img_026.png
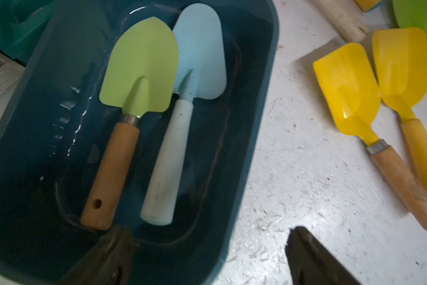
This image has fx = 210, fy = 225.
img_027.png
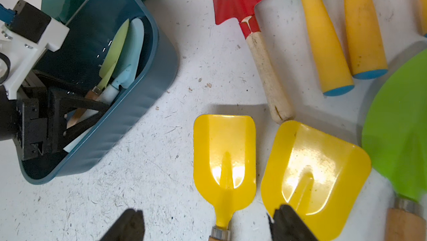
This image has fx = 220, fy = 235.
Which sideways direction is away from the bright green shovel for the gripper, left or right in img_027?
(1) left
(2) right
1
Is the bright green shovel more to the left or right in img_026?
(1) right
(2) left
2
